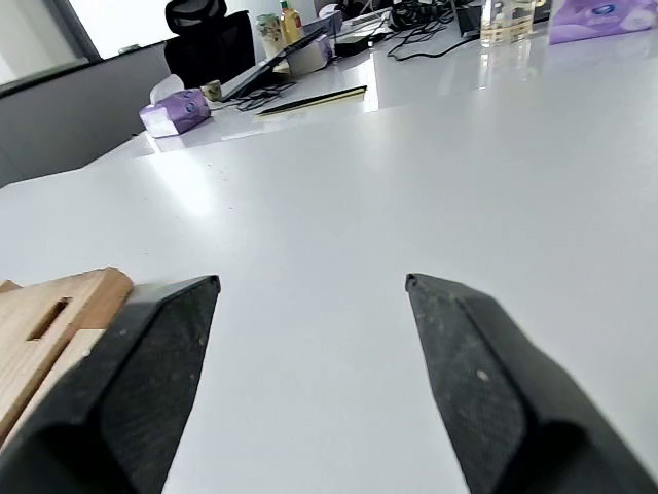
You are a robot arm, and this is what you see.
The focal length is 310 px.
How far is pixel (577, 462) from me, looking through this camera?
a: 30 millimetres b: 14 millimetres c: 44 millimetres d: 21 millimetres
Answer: c
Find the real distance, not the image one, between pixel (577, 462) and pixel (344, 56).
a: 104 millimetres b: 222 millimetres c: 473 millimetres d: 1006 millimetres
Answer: d
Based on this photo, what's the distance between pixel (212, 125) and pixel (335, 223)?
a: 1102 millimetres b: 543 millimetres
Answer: b
